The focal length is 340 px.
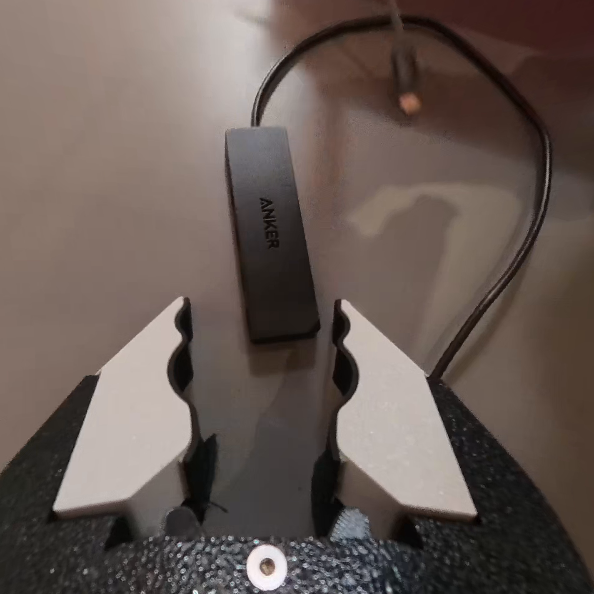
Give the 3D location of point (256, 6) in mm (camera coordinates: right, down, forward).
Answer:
(-27, -168, 218)

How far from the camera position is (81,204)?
15.8 centimetres

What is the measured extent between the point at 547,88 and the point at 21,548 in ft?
1.017

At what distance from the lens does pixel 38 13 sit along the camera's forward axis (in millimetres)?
191

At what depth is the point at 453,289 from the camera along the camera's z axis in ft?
0.575

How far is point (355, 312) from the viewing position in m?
0.124

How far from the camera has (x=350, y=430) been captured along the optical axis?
0.075m

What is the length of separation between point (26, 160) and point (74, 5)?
10.3cm

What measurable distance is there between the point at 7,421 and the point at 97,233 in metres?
0.090

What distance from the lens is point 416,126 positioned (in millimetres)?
206

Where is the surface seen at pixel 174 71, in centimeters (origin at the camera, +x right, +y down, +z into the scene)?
(-6.9, -12.1, 19.3)

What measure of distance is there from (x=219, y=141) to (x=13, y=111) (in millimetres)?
105

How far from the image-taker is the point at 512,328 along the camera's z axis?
0.173 m

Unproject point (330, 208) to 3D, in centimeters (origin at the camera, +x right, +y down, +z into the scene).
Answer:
(1.5, -4.3, 18.0)

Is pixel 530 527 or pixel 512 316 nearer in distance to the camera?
pixel 530 527

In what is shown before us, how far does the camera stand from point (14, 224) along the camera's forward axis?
149 millimetres

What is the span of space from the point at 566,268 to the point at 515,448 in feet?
0.319

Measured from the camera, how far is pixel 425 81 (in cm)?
21.8

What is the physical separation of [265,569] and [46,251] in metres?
0.162
